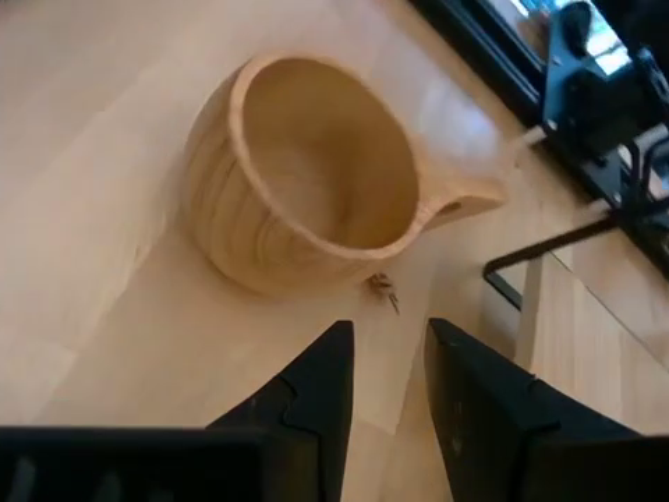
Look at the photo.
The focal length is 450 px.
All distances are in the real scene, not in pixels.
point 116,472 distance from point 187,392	5.7 in.
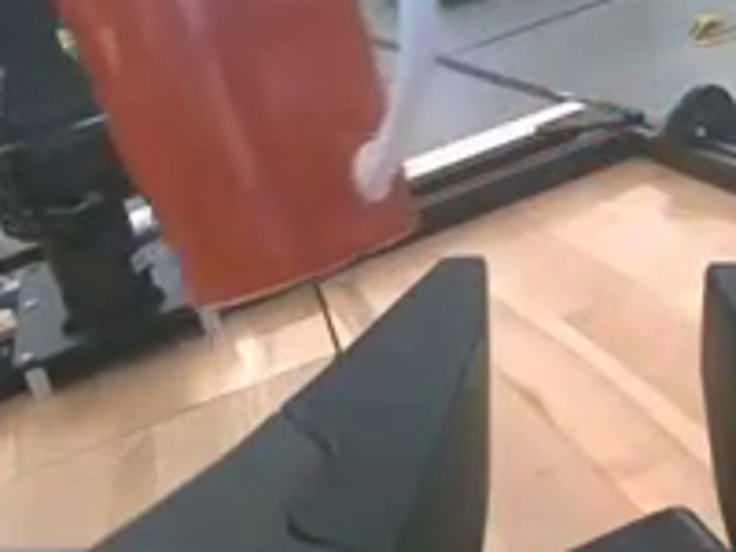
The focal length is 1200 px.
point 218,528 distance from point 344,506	0.3 in.
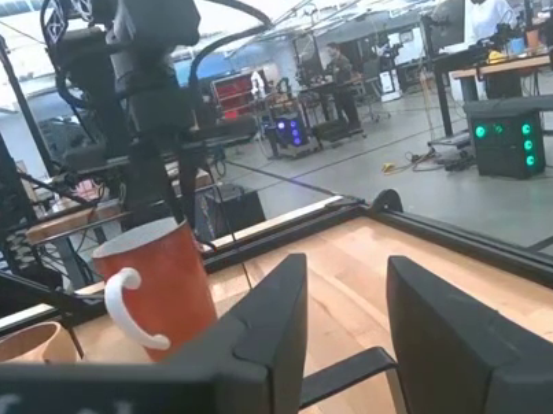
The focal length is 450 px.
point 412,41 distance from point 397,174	65.5 in.
